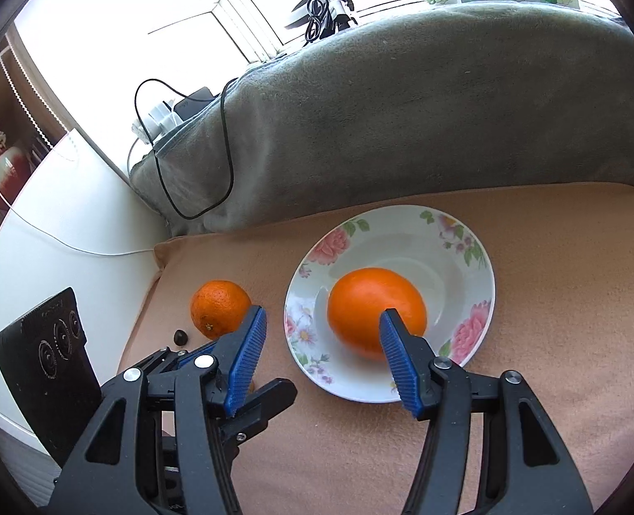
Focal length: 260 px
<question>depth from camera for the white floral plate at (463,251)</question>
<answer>I'd estimate 0.18 m.</answer>
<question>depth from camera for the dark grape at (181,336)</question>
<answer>I'd estimate 0.32 m.</answer>
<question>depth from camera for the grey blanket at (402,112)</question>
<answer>I'd estimate 0.17 m.</answer>
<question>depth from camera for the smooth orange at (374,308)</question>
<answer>I'd estimate 0.16 m.</answer>
